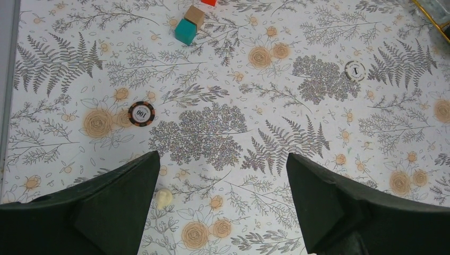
Fingertips to the teal cube: how far?
Answer:
27.6 cm
Fingertips to the round token at (x=355, y=69): how far?
Answer:
37.5 cm
Fingertips to the poker chip at (x=141, y=111): how far?
Answer:
24.3 cm
